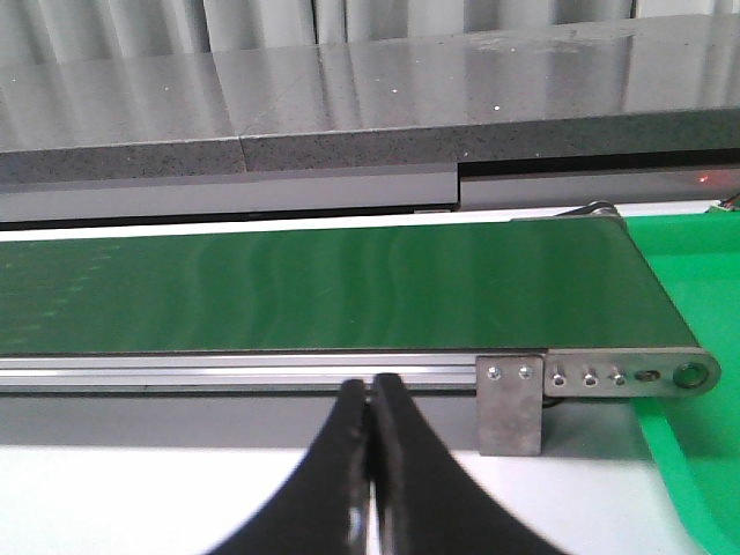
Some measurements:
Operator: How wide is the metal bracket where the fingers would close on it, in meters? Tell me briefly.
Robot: Maybe 0.033 m.
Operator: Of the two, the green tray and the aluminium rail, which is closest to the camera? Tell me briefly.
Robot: Closer: the aluminium rail
